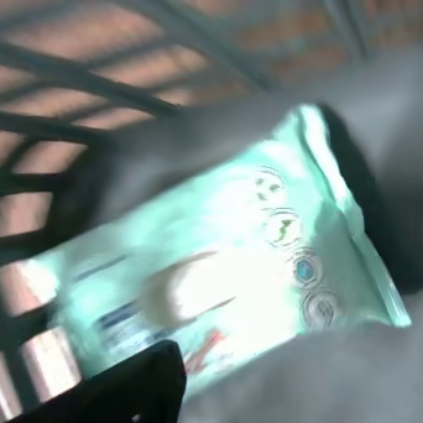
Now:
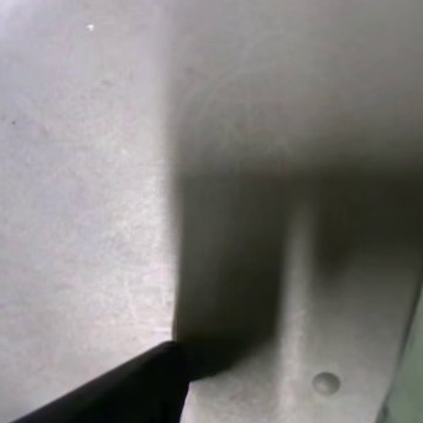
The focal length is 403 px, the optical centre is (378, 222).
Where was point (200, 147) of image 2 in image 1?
out of view
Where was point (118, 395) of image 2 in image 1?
on the gripper
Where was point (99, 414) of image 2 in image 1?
on the gripper
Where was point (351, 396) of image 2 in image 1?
out of view
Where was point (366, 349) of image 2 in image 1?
out of view
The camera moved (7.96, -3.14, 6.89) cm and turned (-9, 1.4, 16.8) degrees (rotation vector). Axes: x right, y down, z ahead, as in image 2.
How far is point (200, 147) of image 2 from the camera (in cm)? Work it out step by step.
Same point in image 1: out of view, so can't triangulate
Depth ≈ 8.2 cm
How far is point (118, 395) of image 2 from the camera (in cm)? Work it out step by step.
Same point in image 1: it moves with the camera, so can't triangulate
Depth ≈ 7.3 cm
